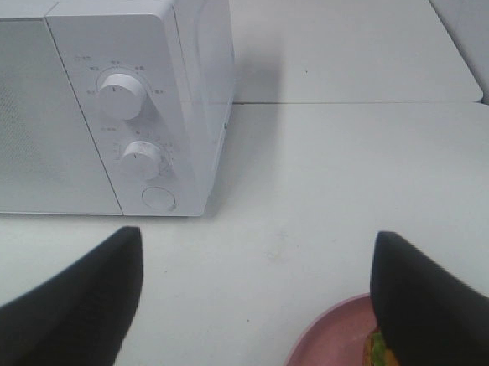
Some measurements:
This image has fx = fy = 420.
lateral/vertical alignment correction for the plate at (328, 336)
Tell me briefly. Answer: Shift it 2.4 inches right and 8.1 inches down.
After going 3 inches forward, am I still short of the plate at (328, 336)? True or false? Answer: true
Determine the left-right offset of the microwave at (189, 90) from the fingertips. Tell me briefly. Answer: For the microwave at (189, 90): 2.4 inches left.
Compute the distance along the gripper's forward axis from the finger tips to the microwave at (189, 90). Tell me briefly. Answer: 11.6 inches more.
